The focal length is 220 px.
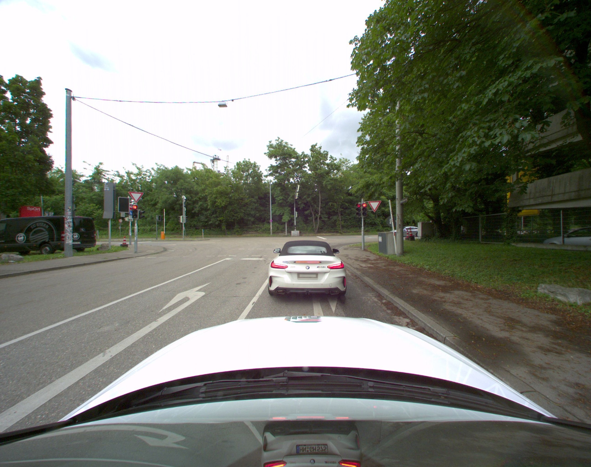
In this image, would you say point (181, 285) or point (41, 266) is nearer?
point (181, 285)

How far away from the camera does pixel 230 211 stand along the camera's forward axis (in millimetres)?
39867

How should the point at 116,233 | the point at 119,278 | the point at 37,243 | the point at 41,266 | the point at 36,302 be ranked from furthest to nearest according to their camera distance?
the point at 116,233 → the point at 37,243 → the point at 41,266 → the point at 119,278 → the point at 36,302

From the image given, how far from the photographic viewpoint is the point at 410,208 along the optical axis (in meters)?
14.9

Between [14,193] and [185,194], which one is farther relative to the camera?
[185,194]

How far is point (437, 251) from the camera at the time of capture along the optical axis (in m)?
11.4

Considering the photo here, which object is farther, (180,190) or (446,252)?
(180,190)

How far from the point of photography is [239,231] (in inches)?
1572

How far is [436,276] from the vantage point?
659cm

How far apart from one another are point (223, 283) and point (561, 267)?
937 cm

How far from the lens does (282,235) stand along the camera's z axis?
3965 cm

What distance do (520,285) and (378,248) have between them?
10034 mm

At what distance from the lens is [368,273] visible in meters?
7.57

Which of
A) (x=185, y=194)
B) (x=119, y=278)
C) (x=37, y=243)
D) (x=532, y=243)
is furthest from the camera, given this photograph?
(x=185, y=194)

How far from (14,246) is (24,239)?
633mm

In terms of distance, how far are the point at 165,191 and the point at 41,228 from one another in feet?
86.2

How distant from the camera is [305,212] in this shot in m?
39.7

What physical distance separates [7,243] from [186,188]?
89.3 ft

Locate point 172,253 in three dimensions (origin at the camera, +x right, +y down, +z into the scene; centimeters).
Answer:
(-896, 147, 1555)

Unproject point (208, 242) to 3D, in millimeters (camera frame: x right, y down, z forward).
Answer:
(-10732, 1249, 25907)

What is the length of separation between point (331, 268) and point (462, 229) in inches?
649

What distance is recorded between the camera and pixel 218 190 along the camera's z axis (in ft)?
124

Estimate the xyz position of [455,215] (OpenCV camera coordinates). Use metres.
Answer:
(10.64, -1.14, 15.10)
